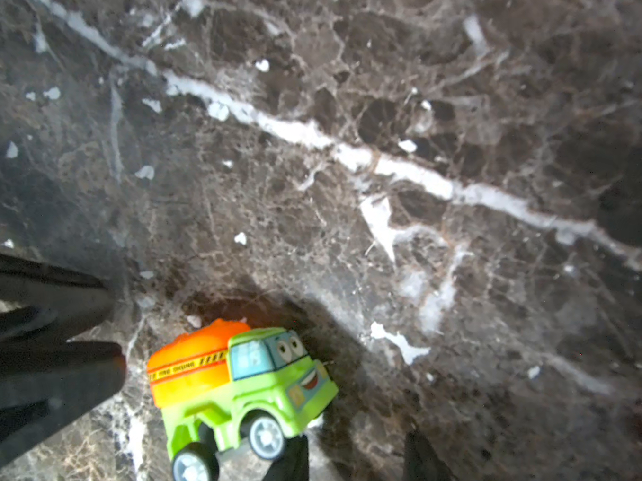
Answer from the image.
Q1. Where does the orange tank at (195, 361) lie vertically with respect to the gripper's line of approach, according to the wrist camera in millimetres?
A1. up by 25 millimetres

Q2. If the hand keeps moving straight where it points, how far until the fingertips are level with the orange tank at (195, 361) in millimetres?
A2. about 6 millimetres

Q3. Compared with the jaws, is the orange tank at (195, 361) on the left or the right?
A3. left

